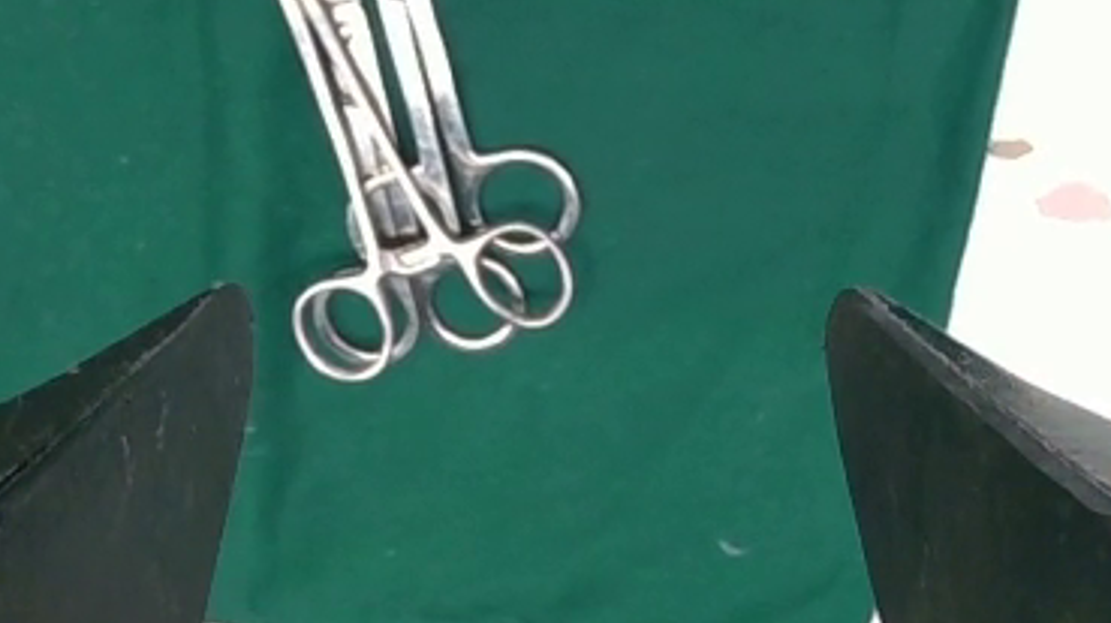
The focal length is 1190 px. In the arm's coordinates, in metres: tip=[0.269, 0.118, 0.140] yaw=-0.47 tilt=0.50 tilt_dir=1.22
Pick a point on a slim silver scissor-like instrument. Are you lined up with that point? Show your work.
Slim silver scissor-like instrument: at (453, 173)
Going straight down, the gripper lands at: (581, 41)
Gap right in the picture ~ -0.030 m
Gap up in the picture ~ -0.033 m
Picture right, in the arm's axes = (cos(yaw), sin(yaw)) = (cos(-0.47), sin(-0.47)) = (0.892, -0.453)
Picture up, in the arm's axes = (-sin(yaw), cos(yaw)) = (0.453, 0.892)
Move = gap right * picture right + gap up * picture up = -0.030 * (0.892, -0.453) + (-0.033) * (0.453, 0.892) = (-0.042, -0.016) m
Goal = tip + move = (0.269, 0.118) + (-0.042, -0.016) = (0.227, 0.102) m
Distance to move = sqrt((-0.042)**2 + (-0.016)**2) = 0.045 m
Lined up (within 0.02 m)? 0.045 >= 0.02, so no
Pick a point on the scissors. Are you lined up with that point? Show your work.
Scissors: at (398, 272)
Going straight down, the gripper lands at: (581, 41)
Gap right in the picture ~ -0.045 m
Gap up in the picture ~ -0.060 m
Picture right, in the arm's axes = (cos(yaw), sin(yaw)) = (cos(-0.47), sin(-0.47)) = (0.892, -0.453)
Picture up, in the arm's axes = (-sin(yaw), cos(yaw)) = (0.453, 0.892)
Move = gap right * picture right + gap up * picture up = -0.045 * (0.892, -0.453) + (-0.060) * (0.453, 0.892) = (-0.067, -0.033) m
Goal = tip + move = (0.269, 0.118) + (-0.067, -0.033) = (0.202, 0.085) m
Distance to move = sqrt((-0.067)**2 + (-0.033)**2) = 0.075 m
Lined up (within 0.02 m)? 0.075 >= 0.02, so no
